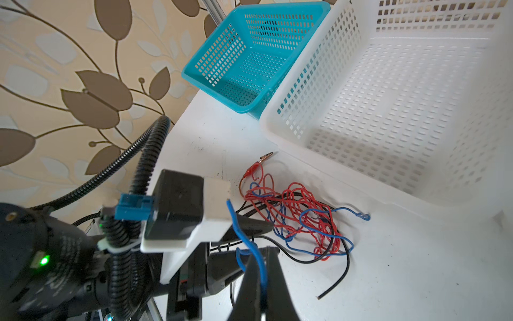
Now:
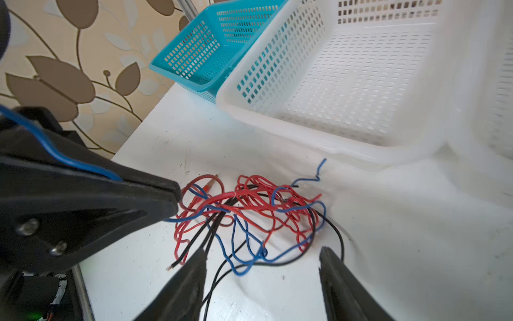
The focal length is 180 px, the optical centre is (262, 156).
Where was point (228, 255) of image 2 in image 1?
hidden
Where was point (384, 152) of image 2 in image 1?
[437, 211]
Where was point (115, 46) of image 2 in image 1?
[148, 53]
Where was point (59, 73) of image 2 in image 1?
[103, 85]
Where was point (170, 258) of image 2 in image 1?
hidden
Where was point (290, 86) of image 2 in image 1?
[325, 102]
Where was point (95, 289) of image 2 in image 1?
hidden
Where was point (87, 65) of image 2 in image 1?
[125, 74]
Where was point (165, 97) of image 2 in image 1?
[194, 100]
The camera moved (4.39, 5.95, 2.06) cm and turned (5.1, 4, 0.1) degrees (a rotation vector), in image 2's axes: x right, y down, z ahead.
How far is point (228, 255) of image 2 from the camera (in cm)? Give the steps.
Same point in image 1: hidden, so can't triangulate
Estimated depth ≈ 25.5 cm
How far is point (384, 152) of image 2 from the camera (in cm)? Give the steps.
Same point in image 1: (437, 211)
Lens distortion: small
Without the rotation = (437, 211) rotated by (-5.1, -4, -0.1) degrees = (419, 225)
Shift in y = 225 - 152 = 73 px
Pixels from centre = 225 - 156 = 69 px
Depth = (focal length × move down - pixels from centre × move ahead) / shift = (180 × 5.95 - 69 × 2.06) / 73 = (1071 - 142.14) / 73 = 928.86 / 73 = 12.7 cm
